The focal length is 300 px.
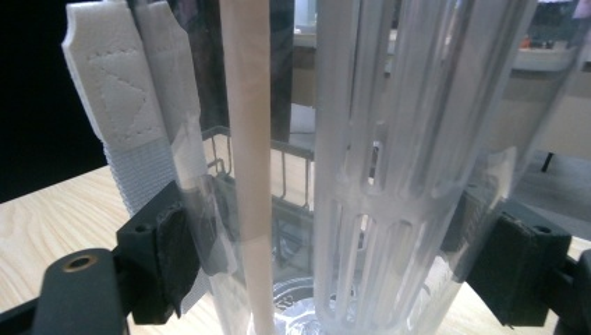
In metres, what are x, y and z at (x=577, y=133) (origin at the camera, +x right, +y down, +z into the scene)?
(1.125, -0.135, 1.198)

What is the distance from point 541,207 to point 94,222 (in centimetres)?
187.6

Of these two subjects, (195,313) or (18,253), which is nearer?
(195,313)

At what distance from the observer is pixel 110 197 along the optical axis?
390 millimetres

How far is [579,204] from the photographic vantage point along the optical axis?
1527 mm

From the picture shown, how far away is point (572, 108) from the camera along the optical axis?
46.31 inches

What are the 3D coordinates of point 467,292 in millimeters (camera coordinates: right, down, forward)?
(148, 108, 259)

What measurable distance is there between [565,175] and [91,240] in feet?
7.655

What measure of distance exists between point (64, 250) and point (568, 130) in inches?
64.23

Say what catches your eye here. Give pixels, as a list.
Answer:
- straw [248,140]
- bottle [390,173]
- white strap [133,105]

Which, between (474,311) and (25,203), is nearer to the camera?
(474,311)

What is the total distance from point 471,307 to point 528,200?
5.574ft

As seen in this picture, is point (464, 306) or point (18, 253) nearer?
point (464, 306)

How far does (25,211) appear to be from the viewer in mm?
365

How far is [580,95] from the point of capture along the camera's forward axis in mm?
1150

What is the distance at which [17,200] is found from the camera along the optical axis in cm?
38.5

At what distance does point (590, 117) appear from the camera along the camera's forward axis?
1.159 m

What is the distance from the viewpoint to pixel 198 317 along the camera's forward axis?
0.239m
